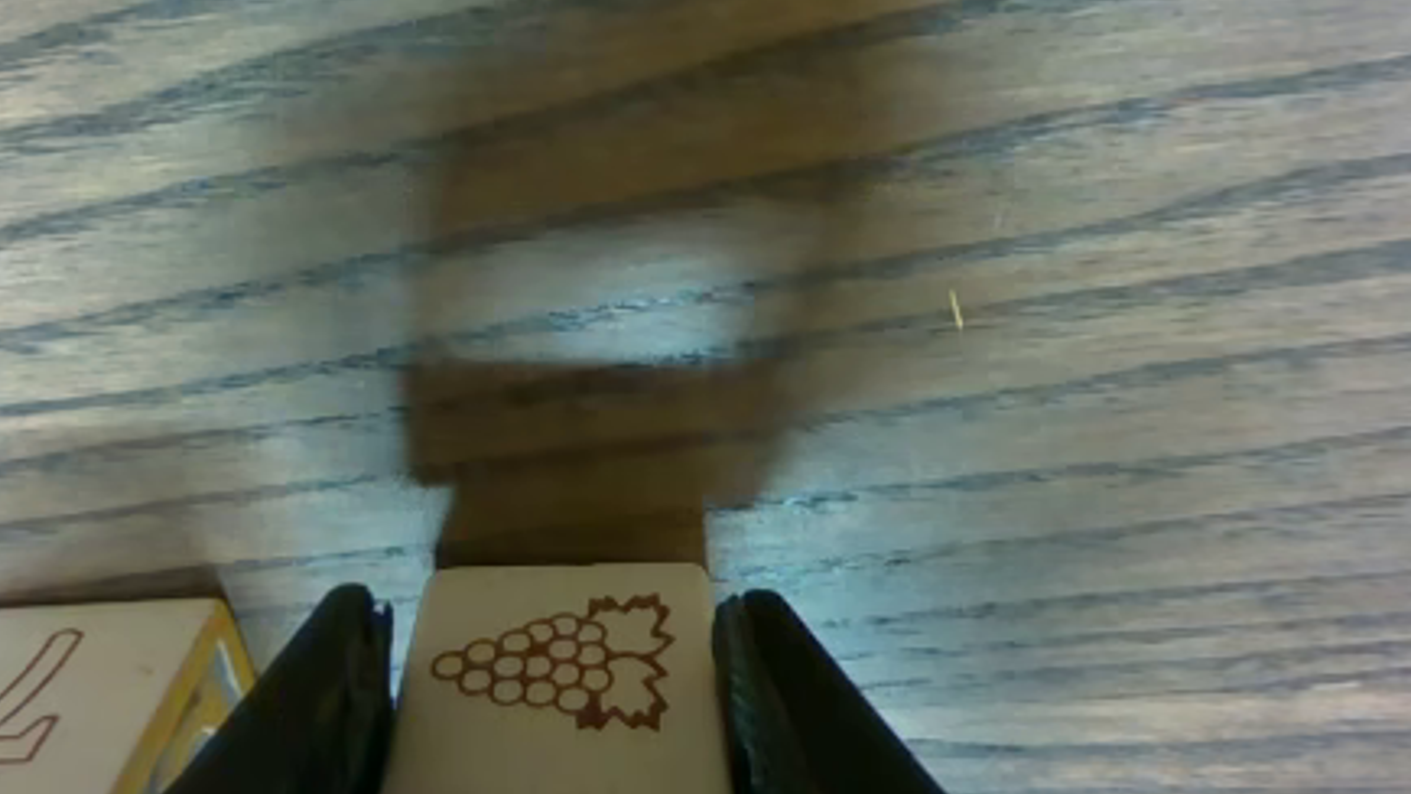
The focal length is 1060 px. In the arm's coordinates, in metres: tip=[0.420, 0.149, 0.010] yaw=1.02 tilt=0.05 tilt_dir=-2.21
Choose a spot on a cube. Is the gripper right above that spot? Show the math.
Cube: at (557, 750)
Spot straight below the gripper: (586, 648)
Gap right in the picture ≈ -0.002 m
Gap up in the picture ≈ 0.003 m
Picture right, in the arm's axes = (cos(yaw), sin(yaw)) = (cos(1.02), sin(1.02)) = (0.523, 0.852)
Picture up, in the arm's axes = (-sin(yaw), cos(yaw)) = (-0.852, 0.523)
Move = gap right * picture right + gap up * picture up = -0.002 * (0.523, 0.852) + 0.003 * (-0.852, 0.523) = (-0.004, 0.000) m
Target = tip + move = (0.420, 0.149) + (-0.004, 0.000) = (0.416, 0.149) m
Distance to move = sqrt((-0.004)^2 + 0.000^2) = 0.004 m
Lined up (within 0.02 m)? 0.004 < 0.02, so yes
